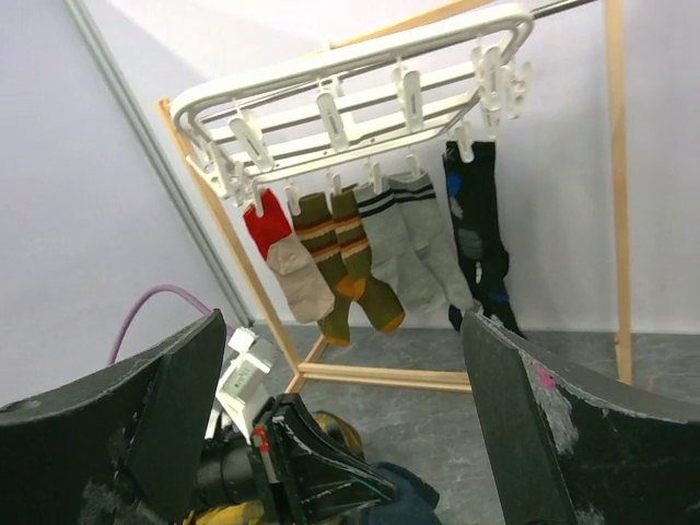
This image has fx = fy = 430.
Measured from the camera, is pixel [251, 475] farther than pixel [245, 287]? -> no
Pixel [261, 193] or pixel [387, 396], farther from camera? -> That's pixel [387, 396].
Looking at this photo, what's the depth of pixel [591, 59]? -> It's 572 millimetres away.
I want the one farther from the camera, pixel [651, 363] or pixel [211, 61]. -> The farther one is pixel [211, 61].
